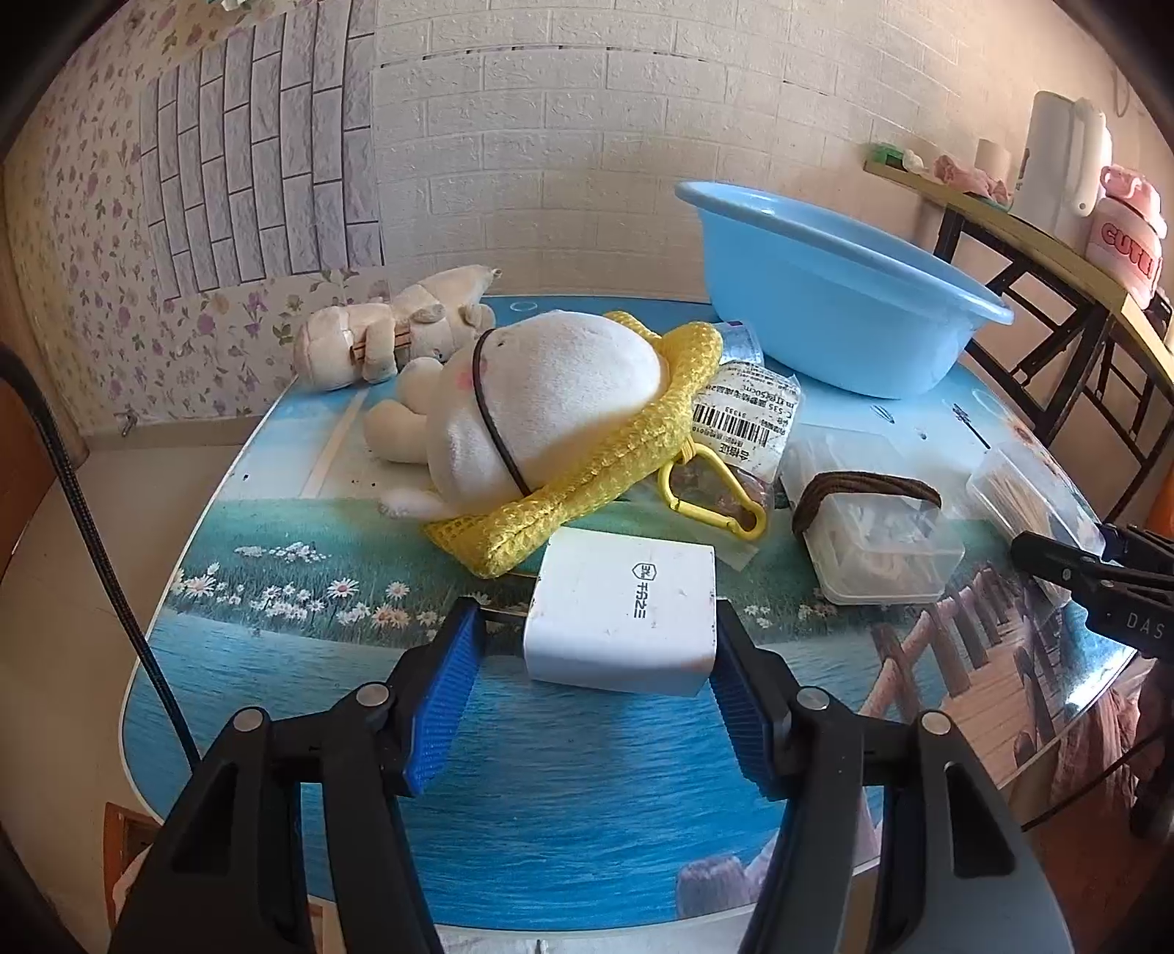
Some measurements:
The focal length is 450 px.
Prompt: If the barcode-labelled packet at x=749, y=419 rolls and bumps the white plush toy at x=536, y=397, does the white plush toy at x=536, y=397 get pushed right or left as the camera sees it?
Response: left

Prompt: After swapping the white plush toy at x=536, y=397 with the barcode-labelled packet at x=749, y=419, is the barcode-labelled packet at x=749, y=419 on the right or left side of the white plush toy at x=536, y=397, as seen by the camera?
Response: left

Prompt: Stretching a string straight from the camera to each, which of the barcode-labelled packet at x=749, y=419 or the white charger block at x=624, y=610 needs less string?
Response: the white charger block

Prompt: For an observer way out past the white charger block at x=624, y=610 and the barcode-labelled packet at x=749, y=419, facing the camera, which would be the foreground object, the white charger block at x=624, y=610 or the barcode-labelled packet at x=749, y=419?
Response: the barcode-labelled packet

